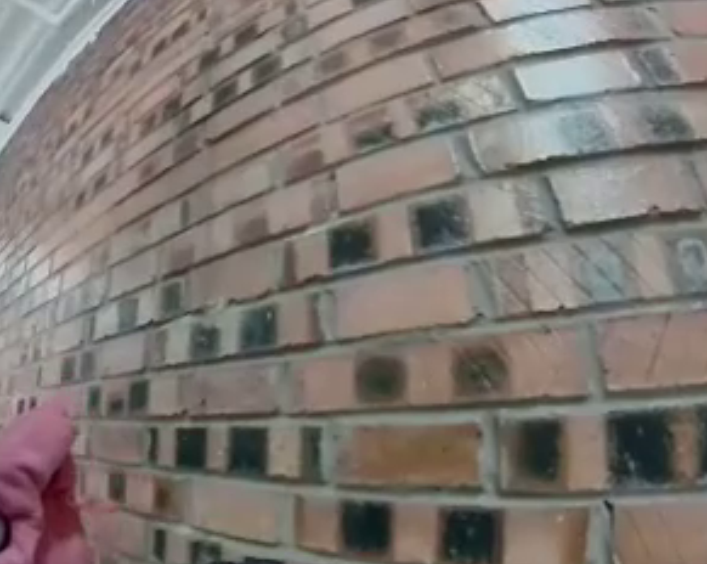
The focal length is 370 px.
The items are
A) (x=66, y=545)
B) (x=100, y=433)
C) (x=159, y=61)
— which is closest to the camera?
(x=66, y=545)

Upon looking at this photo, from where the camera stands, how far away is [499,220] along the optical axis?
1.010 feet

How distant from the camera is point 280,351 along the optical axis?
1.102ft

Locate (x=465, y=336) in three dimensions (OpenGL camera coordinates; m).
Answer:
(0.084, -0.038, -0.284)

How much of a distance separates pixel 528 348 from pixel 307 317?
182 mm

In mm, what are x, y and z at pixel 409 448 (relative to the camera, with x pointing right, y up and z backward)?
(47, -122, -266)

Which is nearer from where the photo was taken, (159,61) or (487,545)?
(487,545)

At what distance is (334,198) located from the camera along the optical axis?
374 millimetres

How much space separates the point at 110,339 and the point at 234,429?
0.272 meters

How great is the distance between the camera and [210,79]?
1.800ft

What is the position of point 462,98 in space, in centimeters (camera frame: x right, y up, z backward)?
(10.7, 17.2, -36.1)

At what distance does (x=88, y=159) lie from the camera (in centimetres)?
67.1

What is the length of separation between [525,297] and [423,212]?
108 millimetres

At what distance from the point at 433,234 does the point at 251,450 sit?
0.820 ft

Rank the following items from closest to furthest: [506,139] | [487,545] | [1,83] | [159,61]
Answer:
1. [487,545]
2. [506,139]
3. [159,61]
4. [1,83]

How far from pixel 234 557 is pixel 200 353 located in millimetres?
221

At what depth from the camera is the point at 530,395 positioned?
25.4 centimetres

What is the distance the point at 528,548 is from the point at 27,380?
2.761 feet

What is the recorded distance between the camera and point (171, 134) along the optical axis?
0.540 meters

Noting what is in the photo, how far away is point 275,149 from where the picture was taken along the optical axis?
1.411ft

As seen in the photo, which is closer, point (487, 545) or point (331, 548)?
point (487, 545)

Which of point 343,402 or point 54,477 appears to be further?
point 343,402

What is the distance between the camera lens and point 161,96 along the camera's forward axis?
0.605 m
